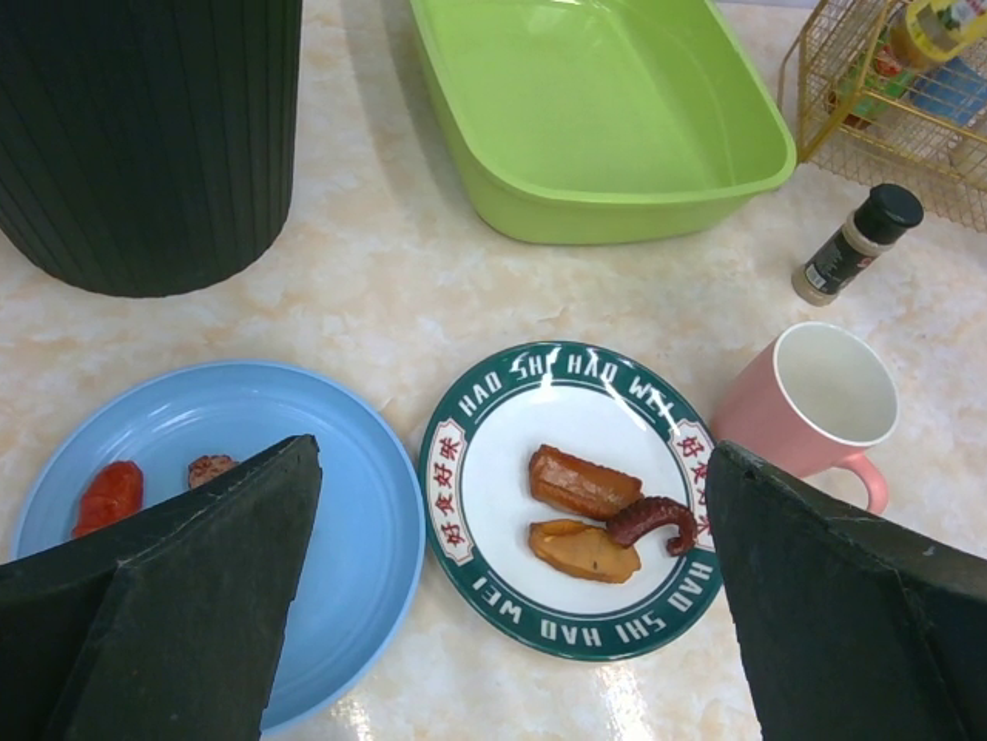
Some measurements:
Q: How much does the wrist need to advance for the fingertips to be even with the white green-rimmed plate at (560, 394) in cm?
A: 19.5 centimetres
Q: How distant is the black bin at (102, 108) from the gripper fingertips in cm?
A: 26.0 centimetres
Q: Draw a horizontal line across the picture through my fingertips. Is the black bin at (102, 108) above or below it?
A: Above
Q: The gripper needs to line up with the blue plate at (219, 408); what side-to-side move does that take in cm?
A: 16.6 centimetres left
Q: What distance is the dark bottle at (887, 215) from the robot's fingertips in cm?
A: 44.2 centimetres
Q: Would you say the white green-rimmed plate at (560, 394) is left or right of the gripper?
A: Right
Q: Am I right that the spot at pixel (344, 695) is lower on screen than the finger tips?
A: Yes
